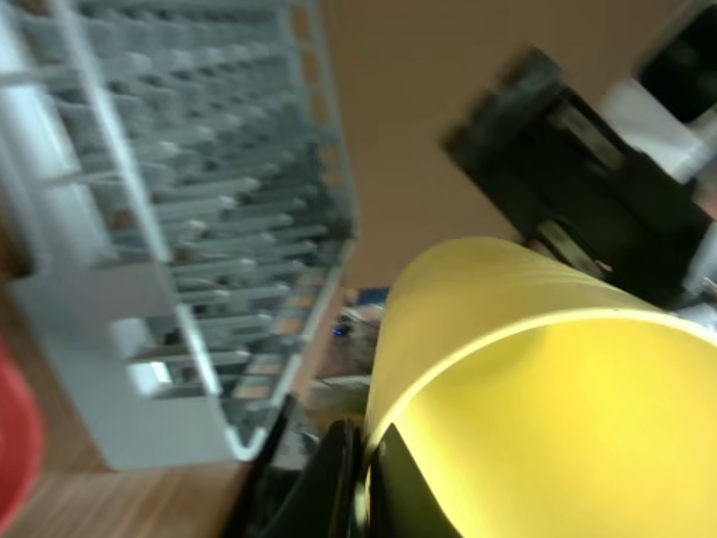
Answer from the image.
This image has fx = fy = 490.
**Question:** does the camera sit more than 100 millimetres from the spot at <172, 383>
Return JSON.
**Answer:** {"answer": true}

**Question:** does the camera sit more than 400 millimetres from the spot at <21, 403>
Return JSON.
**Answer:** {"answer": false}

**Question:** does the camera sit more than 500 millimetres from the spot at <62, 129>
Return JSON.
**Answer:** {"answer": false}

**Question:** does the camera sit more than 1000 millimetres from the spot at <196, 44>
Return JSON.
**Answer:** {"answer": false}

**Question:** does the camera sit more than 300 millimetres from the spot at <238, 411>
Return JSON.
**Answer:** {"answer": true}

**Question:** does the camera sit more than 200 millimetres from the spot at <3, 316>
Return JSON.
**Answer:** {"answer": true}

